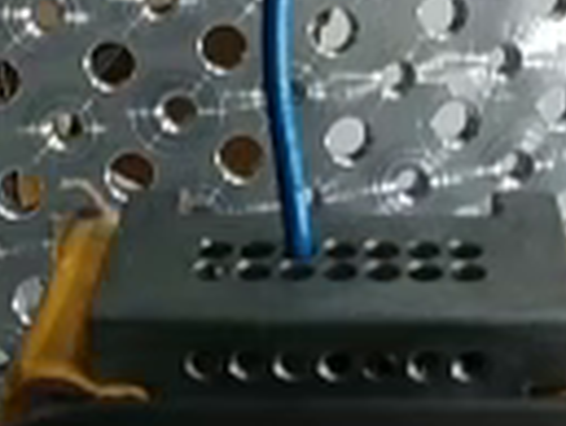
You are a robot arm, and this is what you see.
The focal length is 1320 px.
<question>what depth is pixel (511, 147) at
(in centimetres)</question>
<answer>25.6</answer>
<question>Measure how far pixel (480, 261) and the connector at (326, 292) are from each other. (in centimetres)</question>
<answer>1.4</answer>
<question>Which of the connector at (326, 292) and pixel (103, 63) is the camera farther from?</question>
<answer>pixel (103, 63)</answer>
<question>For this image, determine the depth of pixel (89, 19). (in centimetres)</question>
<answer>24.4</answer>
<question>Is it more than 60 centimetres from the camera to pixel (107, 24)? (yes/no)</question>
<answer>no</answer>
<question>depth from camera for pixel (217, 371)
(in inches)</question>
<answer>4.4</answer>
